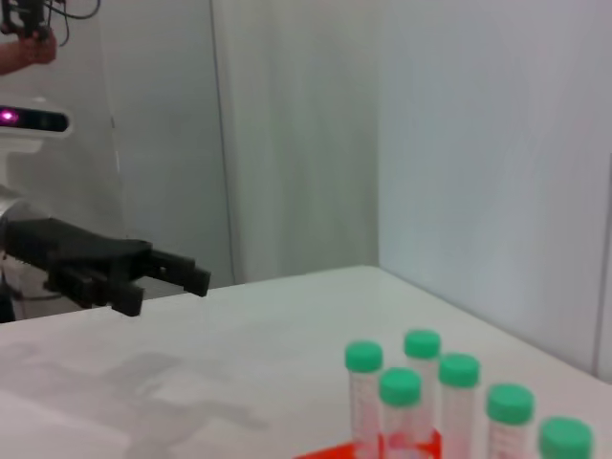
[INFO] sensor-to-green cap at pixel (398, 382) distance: 306 mm
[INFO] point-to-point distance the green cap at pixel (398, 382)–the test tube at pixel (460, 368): 40 mm
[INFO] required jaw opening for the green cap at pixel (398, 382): 21 mm
